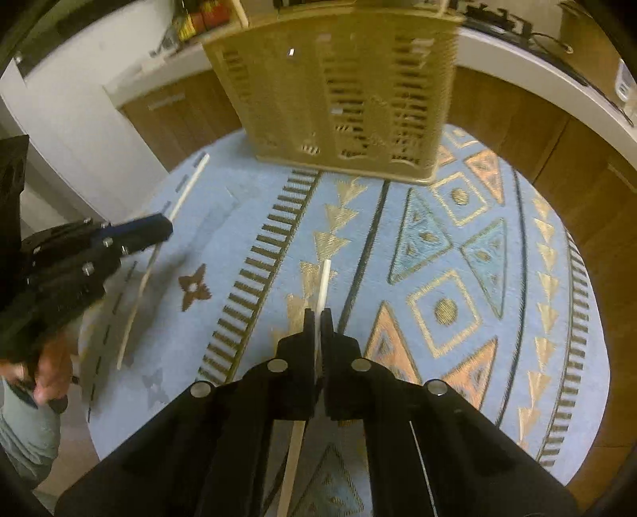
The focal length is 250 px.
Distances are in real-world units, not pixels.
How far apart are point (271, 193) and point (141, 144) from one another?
0.66 metres

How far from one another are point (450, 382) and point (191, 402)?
5.83 inches

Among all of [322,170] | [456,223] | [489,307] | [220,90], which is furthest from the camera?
[220,90]

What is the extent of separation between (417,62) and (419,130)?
55 mm

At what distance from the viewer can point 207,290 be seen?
0.624ft

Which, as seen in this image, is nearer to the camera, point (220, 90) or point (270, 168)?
point (270, 168)

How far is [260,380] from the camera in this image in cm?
7.5

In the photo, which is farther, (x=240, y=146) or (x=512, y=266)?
(x=240, y=146)

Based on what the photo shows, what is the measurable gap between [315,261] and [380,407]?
12.8cm

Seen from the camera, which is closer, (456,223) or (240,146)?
(456,223)

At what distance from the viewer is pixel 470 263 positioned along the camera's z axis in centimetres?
15.8

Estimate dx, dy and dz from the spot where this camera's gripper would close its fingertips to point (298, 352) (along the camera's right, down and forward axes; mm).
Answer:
(-8, -1, -40)

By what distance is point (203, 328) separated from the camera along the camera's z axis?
0.18m

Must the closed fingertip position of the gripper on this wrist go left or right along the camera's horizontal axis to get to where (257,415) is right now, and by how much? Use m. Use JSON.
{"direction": "left", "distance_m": 0.019}

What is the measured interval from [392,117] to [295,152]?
0.10m

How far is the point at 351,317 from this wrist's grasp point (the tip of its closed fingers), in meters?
0.04

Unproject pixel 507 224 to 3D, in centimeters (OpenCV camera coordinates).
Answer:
(16.4, -3.0, 16.3)

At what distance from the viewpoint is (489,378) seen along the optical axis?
122mm

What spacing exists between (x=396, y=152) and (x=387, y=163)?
0.01 meters

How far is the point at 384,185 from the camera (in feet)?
0.66

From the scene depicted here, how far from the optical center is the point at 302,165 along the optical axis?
0.22 meters

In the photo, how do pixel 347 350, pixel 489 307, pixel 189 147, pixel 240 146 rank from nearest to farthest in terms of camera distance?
pixel 347 350 < pixel 489 307 < pixel 240 146 < pixel 189 147

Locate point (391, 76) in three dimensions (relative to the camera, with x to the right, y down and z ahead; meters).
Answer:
(0.046, -0.112, 0.115)

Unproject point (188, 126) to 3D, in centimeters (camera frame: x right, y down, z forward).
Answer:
(-31.3, -32.1, 47.1)

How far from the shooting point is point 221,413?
2.56 inches

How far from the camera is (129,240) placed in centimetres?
12.0

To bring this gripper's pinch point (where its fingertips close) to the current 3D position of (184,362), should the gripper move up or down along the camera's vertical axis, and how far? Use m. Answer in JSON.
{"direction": "down", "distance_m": 0.048}
